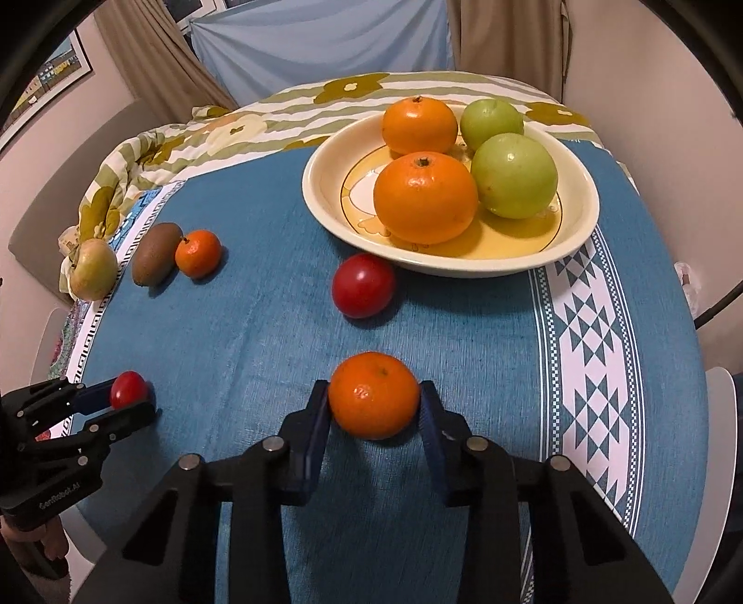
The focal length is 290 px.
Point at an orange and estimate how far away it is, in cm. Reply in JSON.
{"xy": [372, 393], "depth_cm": 10.1}
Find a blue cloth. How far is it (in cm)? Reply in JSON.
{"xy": [233, 351], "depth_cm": 15.6}
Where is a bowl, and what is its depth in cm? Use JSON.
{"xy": [339, 177], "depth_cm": 19.7}
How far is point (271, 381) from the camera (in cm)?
14.3
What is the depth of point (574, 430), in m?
0.10
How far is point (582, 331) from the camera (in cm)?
12.4
